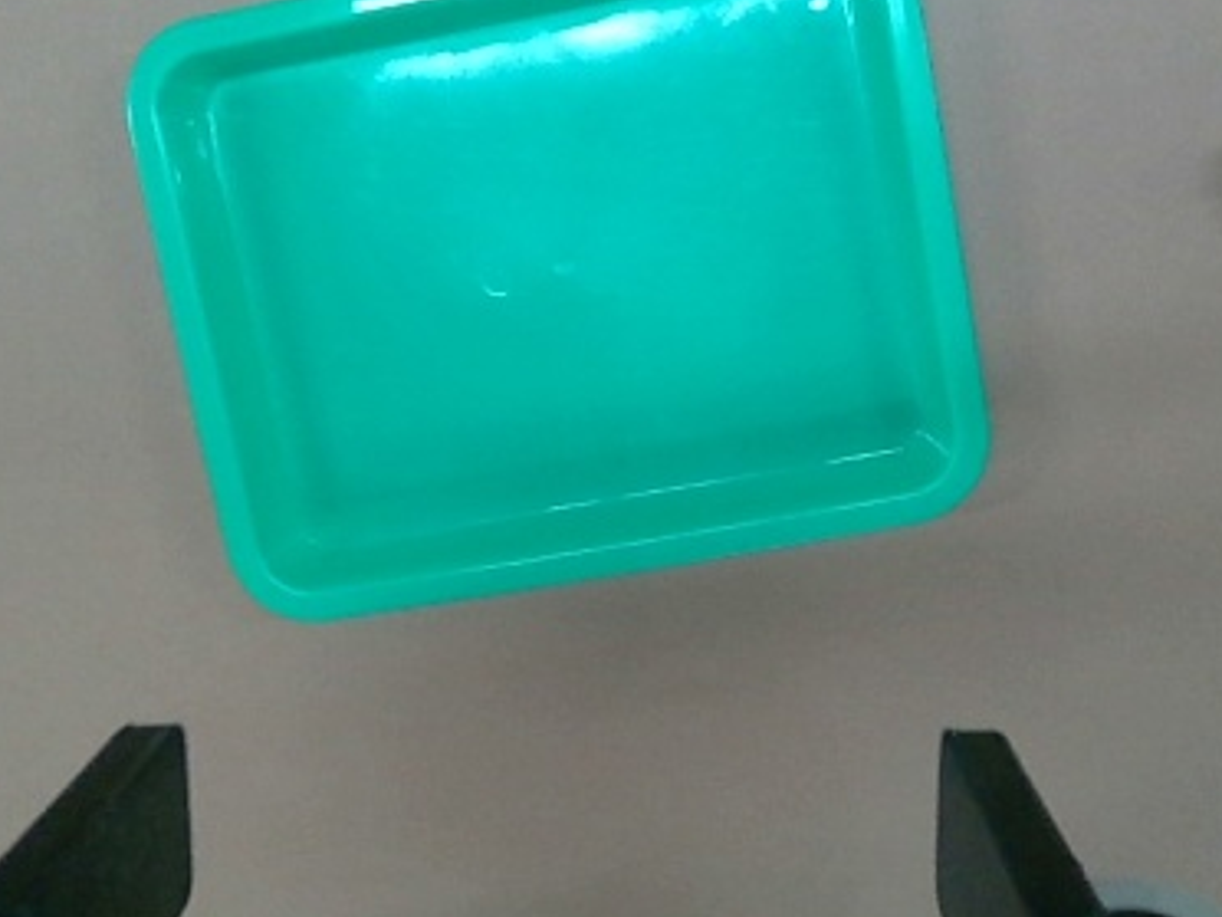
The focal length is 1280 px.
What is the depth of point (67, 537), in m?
0.60
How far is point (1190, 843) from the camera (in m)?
0.59
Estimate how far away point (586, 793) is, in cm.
60.2
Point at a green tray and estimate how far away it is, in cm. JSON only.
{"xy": [560, 244], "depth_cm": 56.1}
